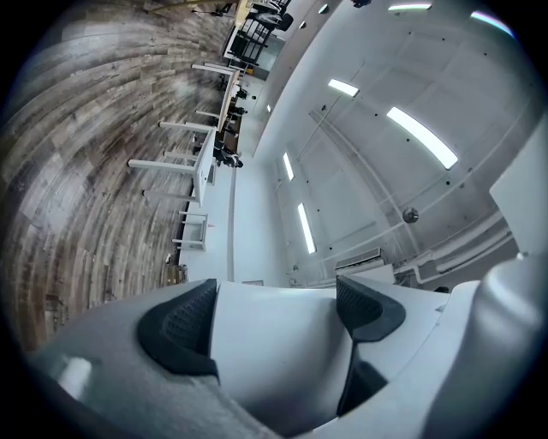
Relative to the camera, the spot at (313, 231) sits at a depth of 10.3 feet.
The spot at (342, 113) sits 8.8 feet from the camera.
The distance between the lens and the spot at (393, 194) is 5.5 feet.
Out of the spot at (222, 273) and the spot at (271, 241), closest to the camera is the spot at (222, 273).
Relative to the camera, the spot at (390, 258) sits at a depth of 5.0 feet.
